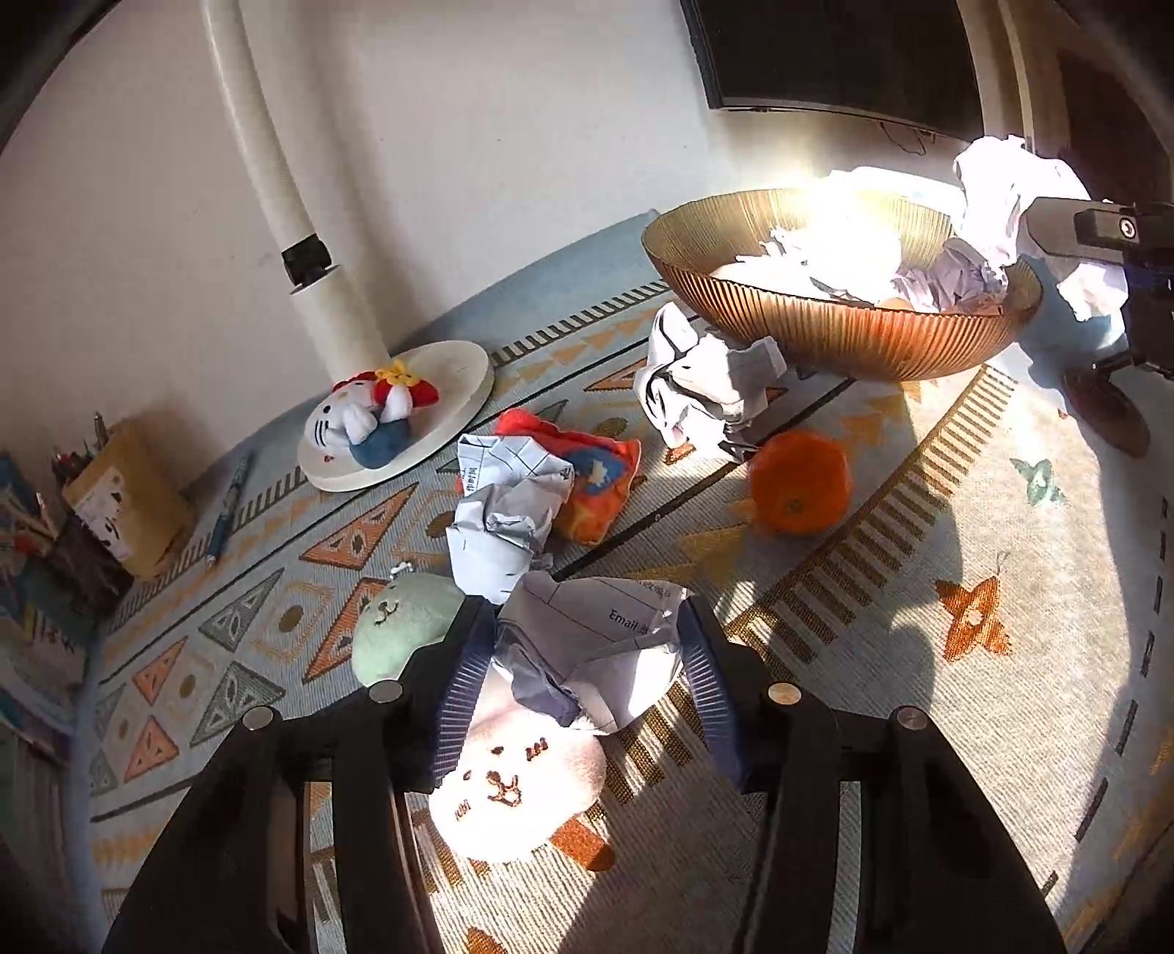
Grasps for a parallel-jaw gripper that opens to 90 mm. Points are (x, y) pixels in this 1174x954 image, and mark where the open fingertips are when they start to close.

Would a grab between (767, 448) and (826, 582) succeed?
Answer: Yes

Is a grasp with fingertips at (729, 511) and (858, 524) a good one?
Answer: Yes

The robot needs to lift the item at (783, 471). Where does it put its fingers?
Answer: [[725, 462], [876, 562]]

